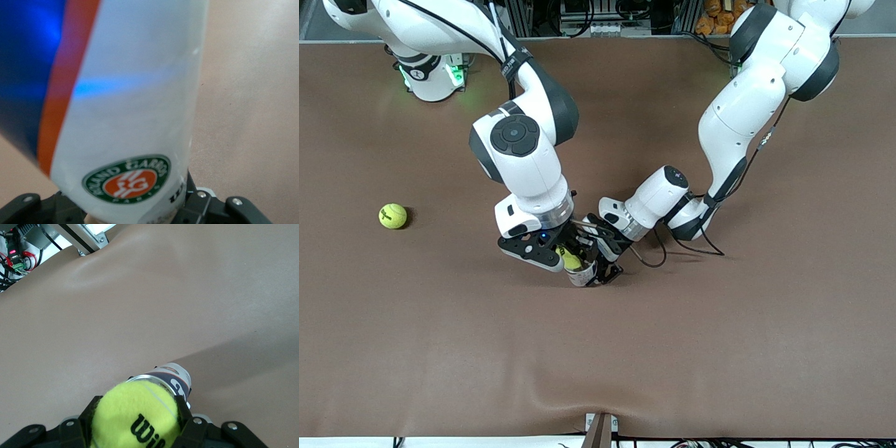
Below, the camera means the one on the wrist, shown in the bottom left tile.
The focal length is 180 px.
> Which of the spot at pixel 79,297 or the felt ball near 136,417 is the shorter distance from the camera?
felt ball near 136,417
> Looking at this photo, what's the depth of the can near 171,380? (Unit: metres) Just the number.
0.184
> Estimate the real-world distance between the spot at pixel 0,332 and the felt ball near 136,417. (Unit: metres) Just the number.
0.542
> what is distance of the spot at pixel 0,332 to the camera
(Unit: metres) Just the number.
0.479
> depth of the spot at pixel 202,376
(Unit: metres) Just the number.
0.366
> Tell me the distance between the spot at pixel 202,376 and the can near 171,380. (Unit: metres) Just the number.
0.203
